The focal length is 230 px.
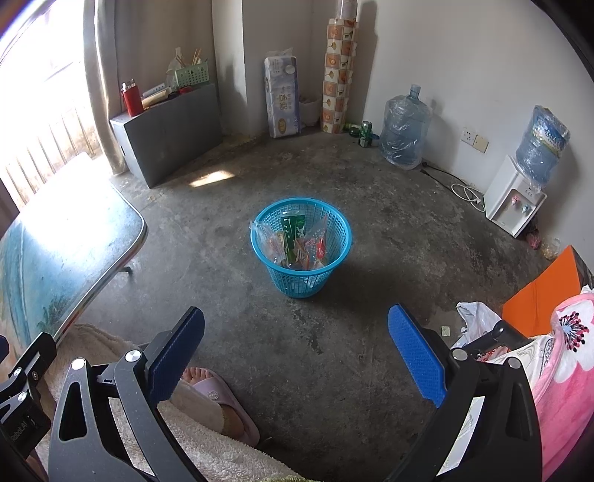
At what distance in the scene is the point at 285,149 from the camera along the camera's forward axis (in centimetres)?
120.8

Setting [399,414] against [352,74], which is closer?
[399,414]

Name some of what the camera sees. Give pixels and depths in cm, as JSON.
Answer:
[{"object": "bare concrete floor", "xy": [371, 237], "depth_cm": 82.4}, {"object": "pink slipper", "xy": [219, 393], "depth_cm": 45.5}, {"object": "green packet", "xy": [293, 232], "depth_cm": 59.5}, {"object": "green cans", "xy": [366, 134], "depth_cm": 118.8}, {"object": "white plastic bag", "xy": [477, 321], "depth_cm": 51.7}]

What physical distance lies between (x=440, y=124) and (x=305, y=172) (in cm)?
88.6

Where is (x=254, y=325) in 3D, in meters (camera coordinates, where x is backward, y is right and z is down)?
(-0.621, -0.115, 0.229)

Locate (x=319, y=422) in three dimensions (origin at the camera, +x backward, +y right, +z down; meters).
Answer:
(-0.456, 0.063, 0.451)

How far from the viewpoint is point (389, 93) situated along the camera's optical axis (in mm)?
1088

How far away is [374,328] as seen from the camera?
2.020ft

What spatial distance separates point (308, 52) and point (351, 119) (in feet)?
1.870

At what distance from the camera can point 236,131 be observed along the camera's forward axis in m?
1.313

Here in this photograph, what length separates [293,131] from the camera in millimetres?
1274

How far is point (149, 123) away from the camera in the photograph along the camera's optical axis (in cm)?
80.5

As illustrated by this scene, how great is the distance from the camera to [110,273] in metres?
0.193

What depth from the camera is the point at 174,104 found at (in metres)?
0.851

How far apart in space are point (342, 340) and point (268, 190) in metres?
0.682

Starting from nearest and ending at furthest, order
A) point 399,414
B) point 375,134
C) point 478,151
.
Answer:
point 399,414, point 478,151, point 375,134

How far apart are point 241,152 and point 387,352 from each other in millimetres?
1179

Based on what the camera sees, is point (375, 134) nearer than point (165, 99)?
No
